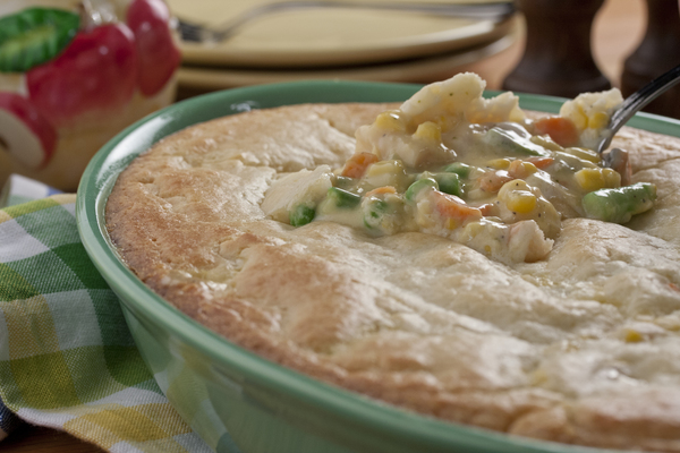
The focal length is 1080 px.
Which is nearer to us in this shot, the white plate at [355, 73] or the diced carrot at [455, 207]?
Answer:
diced carrot
What distance is the surface at [634, 366] from the camera at? Answer in centimetres. Leave out the unit.
Answer:
29.7
Please give distance of the white plate at [355, 73] from the diced carrot at [455, 207]. Answer in centimetres. Leave out the unit.
Answer:
24.8
